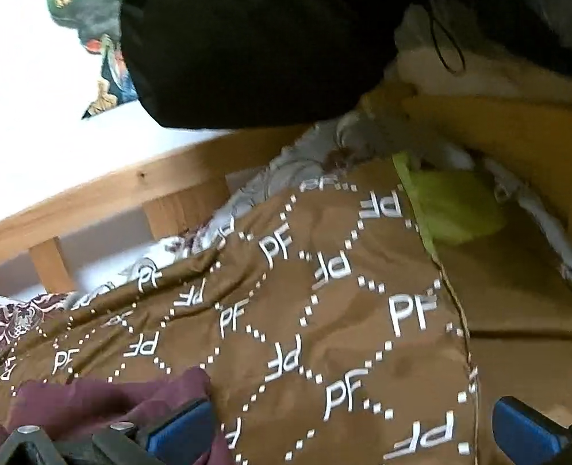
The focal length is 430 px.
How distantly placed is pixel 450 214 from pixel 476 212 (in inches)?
0.97

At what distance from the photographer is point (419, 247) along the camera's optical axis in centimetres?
29.6

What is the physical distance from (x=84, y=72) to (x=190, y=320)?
42.7 cm

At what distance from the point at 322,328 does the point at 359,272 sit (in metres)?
0.047

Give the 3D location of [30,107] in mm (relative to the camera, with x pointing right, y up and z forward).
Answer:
(-392, 201, 554)

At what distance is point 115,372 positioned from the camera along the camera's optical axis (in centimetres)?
35.6

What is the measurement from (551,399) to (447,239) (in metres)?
0.156

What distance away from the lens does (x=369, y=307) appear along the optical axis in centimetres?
27.2

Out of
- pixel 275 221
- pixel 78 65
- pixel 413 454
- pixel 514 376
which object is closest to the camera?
pixel 413 454

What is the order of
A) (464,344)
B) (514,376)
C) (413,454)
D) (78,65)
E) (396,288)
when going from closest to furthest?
(413,454) < (514,376) < (464,344) < (396,288) < (78,65)

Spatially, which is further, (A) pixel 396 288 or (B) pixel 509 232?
(B) pixel 509 232

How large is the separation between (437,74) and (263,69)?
0.261 meters

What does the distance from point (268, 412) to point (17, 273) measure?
0.498 metres

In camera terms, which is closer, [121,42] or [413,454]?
[413,454]

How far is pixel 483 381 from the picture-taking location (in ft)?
0.645

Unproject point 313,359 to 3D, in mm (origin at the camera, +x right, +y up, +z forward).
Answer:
(17, -82, 271)

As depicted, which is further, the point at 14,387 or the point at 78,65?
the point at 78,65

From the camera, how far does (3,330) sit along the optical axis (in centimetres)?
50.6

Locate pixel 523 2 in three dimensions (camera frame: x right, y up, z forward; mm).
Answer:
(132, 145, 202)

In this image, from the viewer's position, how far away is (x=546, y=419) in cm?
9.3

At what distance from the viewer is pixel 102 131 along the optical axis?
0.587 m

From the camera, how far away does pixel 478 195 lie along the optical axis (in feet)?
1.098

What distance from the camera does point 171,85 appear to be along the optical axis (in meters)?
0.320
